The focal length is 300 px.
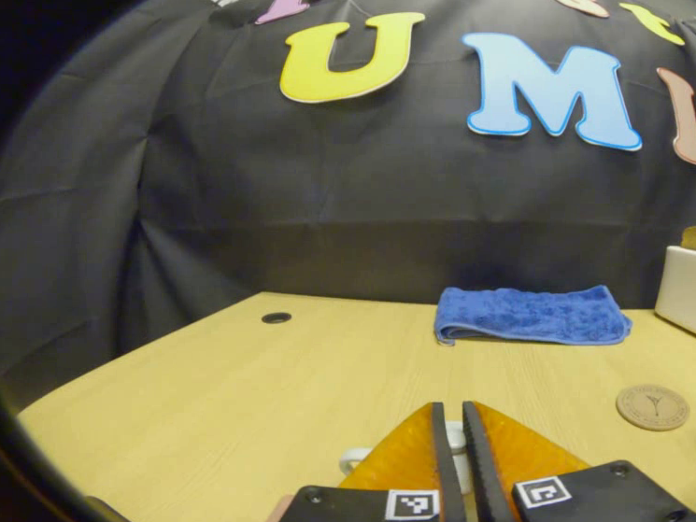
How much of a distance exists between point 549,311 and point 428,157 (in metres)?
0.39

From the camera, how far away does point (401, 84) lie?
0.52m

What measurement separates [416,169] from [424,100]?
175mm

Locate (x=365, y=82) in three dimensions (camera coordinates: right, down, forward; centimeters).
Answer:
(1.2, -43.5, 53.2)

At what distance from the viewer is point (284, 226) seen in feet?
2.15

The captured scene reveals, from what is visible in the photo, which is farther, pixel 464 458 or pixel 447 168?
pixel 447 168

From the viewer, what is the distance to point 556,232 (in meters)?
0.45

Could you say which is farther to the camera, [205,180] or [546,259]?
[205,180]

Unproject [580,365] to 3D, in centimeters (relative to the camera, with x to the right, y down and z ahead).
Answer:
(28.1, 15.0, 26.1)

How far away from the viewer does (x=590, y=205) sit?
403 mm

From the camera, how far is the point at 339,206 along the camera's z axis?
60.5 cm

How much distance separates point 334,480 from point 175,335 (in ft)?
1.40

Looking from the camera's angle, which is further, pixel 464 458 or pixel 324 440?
pixel 324 440

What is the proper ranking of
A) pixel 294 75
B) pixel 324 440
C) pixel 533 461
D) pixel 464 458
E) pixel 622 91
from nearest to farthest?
pixel 533 461
pixel 464 458
pixel 324 440
pixel 622 91
pixel 294 75

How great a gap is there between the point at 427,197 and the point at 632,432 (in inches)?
20.81

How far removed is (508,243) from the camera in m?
0.50

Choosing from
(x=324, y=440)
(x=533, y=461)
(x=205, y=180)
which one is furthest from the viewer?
(x=205, y=180)

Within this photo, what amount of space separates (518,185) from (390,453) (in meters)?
0.54

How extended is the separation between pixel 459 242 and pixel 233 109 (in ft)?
2.21

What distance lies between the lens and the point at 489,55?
43.4cm

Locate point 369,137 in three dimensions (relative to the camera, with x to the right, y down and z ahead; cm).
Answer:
(3.2, -28.5, 55.7)

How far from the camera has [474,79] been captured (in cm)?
46.6

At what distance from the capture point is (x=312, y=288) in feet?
2.25
